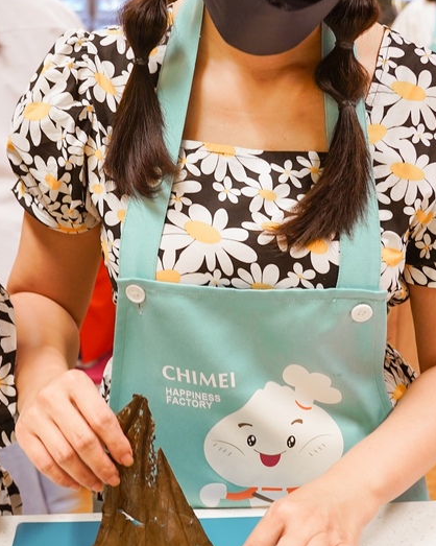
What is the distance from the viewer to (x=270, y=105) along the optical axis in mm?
1087

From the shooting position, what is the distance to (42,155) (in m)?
1.10

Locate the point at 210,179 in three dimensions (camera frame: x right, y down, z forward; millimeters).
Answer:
(-10, -120, 1049)

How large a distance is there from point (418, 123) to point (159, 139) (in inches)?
13.1

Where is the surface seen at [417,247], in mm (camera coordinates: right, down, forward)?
(266, -34, 1106)

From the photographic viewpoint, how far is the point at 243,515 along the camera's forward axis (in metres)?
1.05

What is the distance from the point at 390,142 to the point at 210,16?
0.28 meters

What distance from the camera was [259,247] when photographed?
1.02m

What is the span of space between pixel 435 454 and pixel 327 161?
1.29 feet

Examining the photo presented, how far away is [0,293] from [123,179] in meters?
0.24

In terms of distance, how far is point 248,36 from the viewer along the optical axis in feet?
3.27

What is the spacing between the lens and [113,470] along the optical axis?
2.95 ft

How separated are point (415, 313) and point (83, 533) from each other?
539mm

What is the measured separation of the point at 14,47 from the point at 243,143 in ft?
4.50

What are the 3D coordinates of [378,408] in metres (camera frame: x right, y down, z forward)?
(0.21, 0.18, 1.11)

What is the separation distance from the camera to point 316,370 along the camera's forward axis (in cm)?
107

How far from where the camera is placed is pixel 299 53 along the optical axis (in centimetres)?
110

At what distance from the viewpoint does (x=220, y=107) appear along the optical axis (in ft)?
3.58
